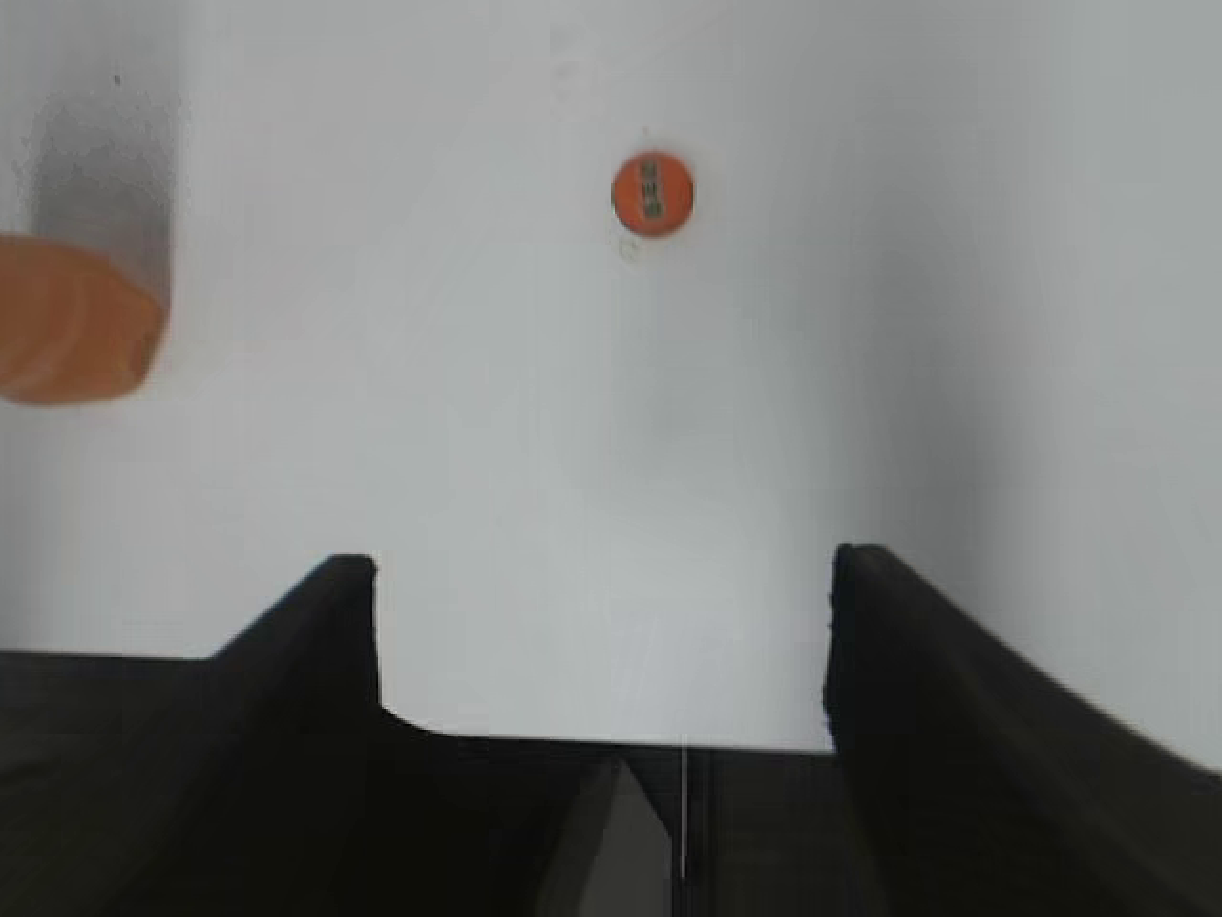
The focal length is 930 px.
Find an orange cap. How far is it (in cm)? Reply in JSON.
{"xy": [655, 190], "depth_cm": 30.6}
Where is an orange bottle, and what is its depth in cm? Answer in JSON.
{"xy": [79, 325], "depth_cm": 30.4}
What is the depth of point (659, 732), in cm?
31.5
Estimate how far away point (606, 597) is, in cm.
31.6
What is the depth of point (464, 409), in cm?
31.9
